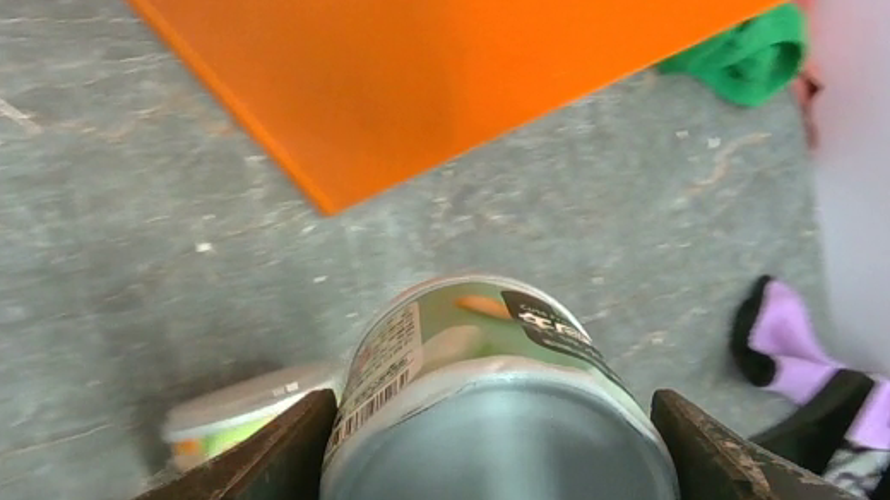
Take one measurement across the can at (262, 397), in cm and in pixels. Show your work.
Actual size ≈ 7.0 cm
Endpoints: (170, 444), (329, 365)
Size in pixels = √((329 − 170)² + (444 − 365)²) = 178 px
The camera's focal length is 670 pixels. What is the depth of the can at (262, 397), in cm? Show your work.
Depth = focal length × actual size / size in pixels = 670 × 7.0 / 178 = 26.3 cm
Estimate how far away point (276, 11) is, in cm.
25.9
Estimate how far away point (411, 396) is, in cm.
10.5
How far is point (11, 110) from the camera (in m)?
0.275
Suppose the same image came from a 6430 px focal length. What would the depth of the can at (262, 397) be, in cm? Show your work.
Depth = focal length × actual size / size in pixels = 6430 × 7.0 / 178 = 252.9 cm
